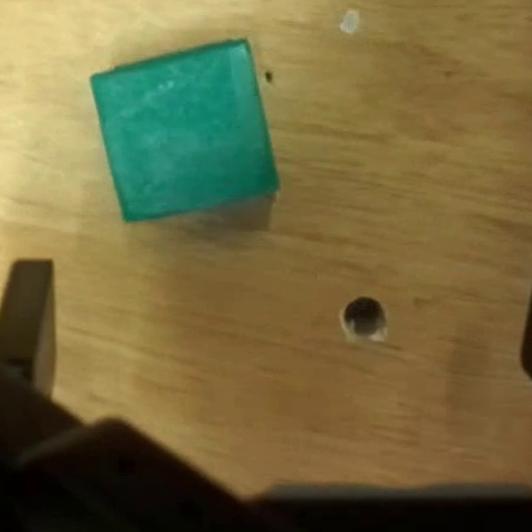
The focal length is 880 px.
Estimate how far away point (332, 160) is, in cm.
20.4
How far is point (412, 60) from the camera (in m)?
0.199
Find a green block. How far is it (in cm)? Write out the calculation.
Pixel: (178, 102)
Endpoints: (105, 149), (263, 114)
Size in the image = √((263 − 105)² + (149 − 114)²) = 162 px
True size ≈ 3.4 cm
Depth = focal length × true size / size in the image = 880 × 3.4 / 162 = 18.5 cm
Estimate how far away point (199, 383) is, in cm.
21.7
